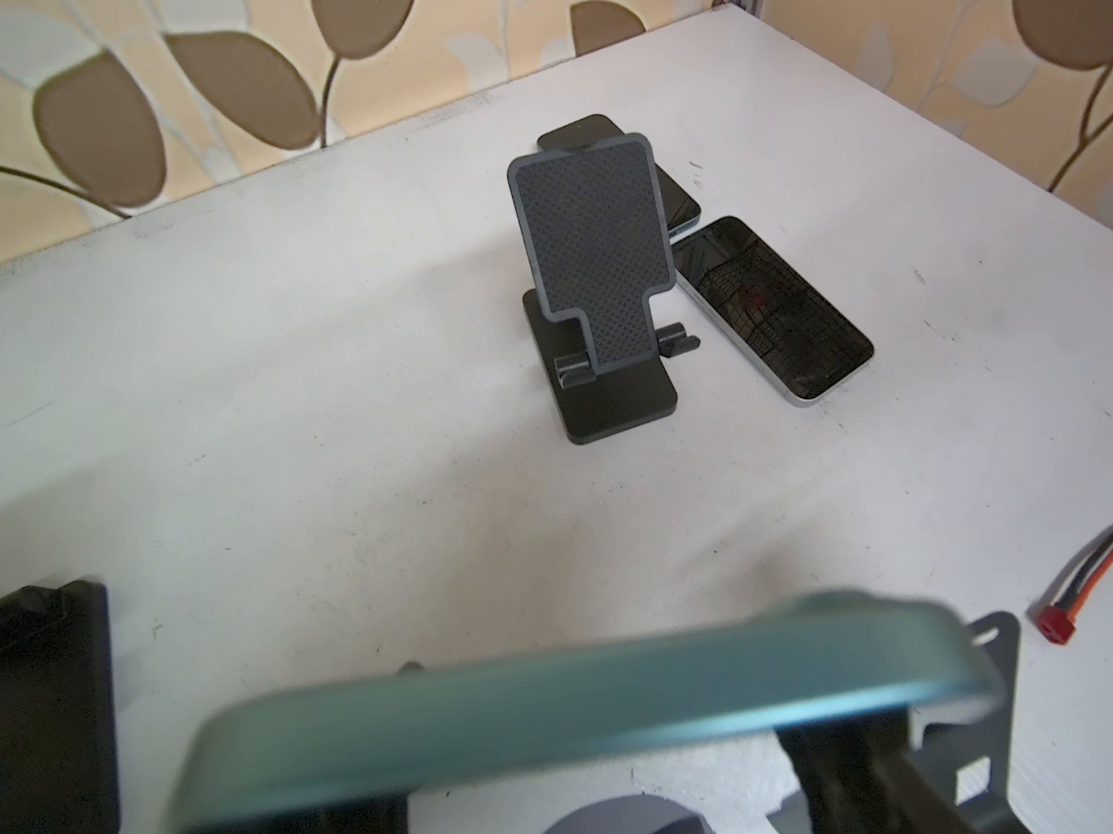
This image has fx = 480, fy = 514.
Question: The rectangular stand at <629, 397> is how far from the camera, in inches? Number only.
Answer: 11.2

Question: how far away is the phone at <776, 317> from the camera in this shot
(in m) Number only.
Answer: 0.314

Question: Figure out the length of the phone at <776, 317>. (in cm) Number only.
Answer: 14.3

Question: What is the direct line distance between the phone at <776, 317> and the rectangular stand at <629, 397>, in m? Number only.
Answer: 0.114

